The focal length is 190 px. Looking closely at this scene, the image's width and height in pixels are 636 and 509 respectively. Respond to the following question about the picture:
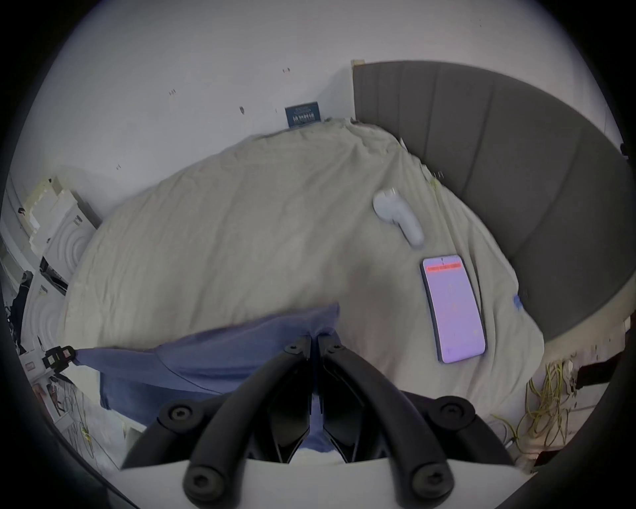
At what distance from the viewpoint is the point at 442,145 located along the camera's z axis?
0.308 meters

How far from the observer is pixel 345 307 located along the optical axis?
25.8 cm

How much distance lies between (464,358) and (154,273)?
0.634m

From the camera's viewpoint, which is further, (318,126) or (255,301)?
(318,126)

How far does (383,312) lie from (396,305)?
2.2 centimetres

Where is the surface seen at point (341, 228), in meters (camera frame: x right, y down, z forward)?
(0.041, -0.048, 0.335)

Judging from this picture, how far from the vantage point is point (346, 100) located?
793 mm

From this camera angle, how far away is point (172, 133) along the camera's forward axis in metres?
0.708

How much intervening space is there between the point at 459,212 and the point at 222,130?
112.4 cm

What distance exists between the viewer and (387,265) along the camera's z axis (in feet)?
0.927

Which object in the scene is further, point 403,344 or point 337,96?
point 337,96

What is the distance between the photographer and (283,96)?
2.421 ft

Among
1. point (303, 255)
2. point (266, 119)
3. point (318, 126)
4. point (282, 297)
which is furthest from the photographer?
point (266, 119)

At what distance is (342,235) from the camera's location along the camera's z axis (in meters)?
0.326

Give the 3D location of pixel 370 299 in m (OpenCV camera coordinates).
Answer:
(0.075, 0.063, 0.258)

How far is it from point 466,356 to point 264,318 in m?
0.297

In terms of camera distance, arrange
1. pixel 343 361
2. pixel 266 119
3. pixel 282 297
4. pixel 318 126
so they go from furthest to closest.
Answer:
pixel 266 119 > pixel 318 126 > pixel 282 297 > pixel 343 361

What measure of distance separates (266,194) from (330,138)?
0.355 metres

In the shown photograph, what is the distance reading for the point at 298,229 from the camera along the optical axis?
1.152 ft

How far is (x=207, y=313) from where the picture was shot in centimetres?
28.2

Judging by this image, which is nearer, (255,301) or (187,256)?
(255,301)

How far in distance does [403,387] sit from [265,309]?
22.5 centimetres

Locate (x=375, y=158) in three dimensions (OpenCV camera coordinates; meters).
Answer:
(0.157, -0.265, 0.457)
